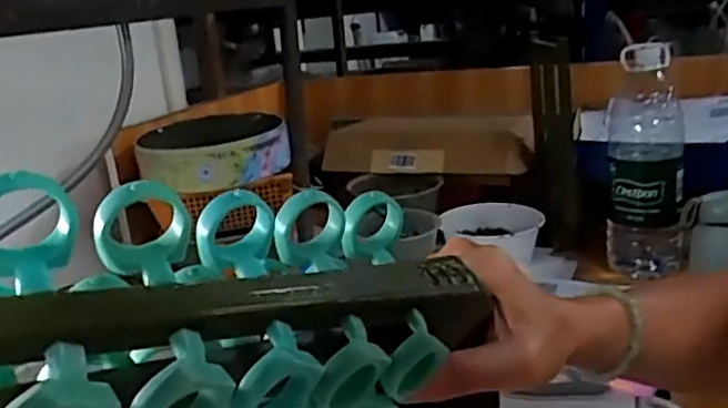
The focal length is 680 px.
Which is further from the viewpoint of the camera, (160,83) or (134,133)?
(160,83)

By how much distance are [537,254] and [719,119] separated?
400 mm

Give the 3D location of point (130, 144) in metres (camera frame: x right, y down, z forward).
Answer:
(-0.408, -0.104, 1.184)

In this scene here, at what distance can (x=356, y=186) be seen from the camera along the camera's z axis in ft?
4.027

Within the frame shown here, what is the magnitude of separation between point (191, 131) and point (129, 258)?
1.109 m

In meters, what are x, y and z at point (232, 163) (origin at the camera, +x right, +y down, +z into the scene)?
(-0.209, -0.064, 1.074)

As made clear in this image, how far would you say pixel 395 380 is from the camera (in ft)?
0.800

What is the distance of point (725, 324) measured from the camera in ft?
1.426

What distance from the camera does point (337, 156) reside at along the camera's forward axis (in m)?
1.277

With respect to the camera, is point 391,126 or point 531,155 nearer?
point 531,155

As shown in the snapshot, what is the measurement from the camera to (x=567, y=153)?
44.14 inches

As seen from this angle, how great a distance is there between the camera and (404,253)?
1.007 metres

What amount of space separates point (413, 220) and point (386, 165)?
0.167m

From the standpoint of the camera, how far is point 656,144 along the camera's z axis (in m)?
0.979

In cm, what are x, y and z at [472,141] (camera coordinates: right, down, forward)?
(19.4, -11.2, 121.2)

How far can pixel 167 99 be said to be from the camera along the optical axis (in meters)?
1.618

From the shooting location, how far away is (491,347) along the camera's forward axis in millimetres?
318

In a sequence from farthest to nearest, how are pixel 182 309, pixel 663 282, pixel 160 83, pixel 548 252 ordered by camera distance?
pixel 160 83 > pixel 548 252 > pixel 663 282 > pixel 182 309

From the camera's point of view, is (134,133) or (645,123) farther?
(134,133)

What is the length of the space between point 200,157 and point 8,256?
2.959 ft

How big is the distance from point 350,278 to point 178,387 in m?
0.083

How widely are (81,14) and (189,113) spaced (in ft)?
2.336

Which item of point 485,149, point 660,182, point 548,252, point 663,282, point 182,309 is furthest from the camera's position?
point 485,149
